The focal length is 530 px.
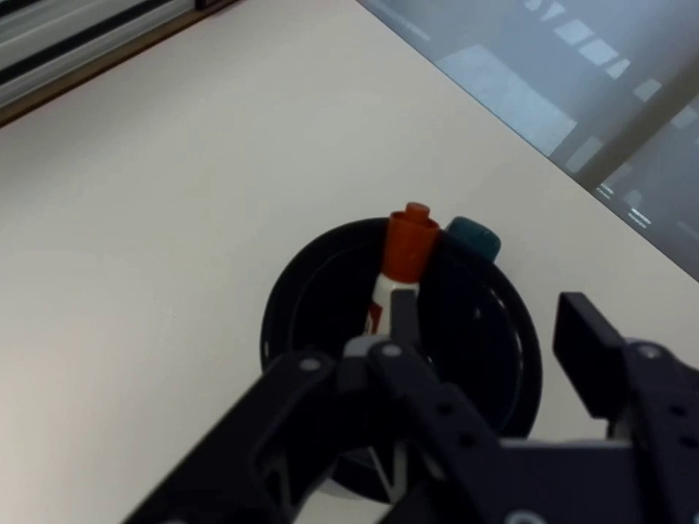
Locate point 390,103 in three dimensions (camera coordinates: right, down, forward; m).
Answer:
(0.028, -0.107, 0.362)

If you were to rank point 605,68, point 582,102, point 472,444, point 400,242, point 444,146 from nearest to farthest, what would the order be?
point 472,444, point 400,242, point 444,146, point 605,68, point 582,102

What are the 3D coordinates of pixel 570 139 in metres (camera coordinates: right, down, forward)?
(0.481, -0.267, 1.131)

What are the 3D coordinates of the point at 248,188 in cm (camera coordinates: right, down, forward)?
(-5.7, -4.2, 31.2)

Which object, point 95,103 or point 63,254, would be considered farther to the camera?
point 95,103

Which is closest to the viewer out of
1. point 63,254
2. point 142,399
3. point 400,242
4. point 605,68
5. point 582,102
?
point 400,242

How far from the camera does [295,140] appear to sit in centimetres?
33.3

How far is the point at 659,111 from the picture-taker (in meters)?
0.950

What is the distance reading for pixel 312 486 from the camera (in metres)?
0.116

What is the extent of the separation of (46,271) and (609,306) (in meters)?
0.317

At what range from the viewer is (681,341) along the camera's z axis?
32.8 centimetres

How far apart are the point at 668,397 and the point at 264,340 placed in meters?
0.125

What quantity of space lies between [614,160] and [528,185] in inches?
33.58

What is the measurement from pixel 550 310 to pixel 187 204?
0.220m

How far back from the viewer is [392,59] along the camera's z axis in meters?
0.379

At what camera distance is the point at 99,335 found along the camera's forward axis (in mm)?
262

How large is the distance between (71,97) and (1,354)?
148 mm

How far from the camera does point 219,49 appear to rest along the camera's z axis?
352mm

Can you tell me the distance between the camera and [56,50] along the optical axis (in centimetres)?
30.6

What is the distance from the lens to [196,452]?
9.4cm

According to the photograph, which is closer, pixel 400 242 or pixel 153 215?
pixel 400 242

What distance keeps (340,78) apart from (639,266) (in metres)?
0.238

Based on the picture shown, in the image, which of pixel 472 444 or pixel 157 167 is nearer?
pixel 472 444
